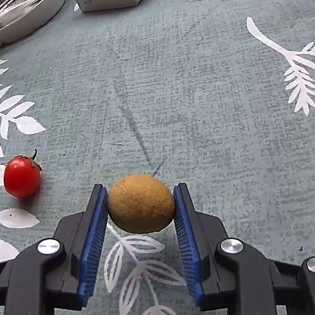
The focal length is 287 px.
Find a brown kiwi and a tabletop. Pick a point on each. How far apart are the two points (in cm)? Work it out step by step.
Brown kiwi: at (141, 204), depth ~ 10.8 cm
Tabletop: at (236, 101), depth ~ 17.4 cm
Offset in the image plane ~ 7.5 cm
Depth offset = 17.4 - 10.8 = 6.6 cm
Straight-line distance = sqrt(offset in the image plane**2 + depth offset**2) = sqrt(7.5**2 + 6.6**2) = 10.0 cm
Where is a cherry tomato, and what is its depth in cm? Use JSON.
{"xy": [22, 178], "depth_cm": 17.2}
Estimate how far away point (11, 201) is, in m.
0.184
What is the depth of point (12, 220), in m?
0.173
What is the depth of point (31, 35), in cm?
38.9
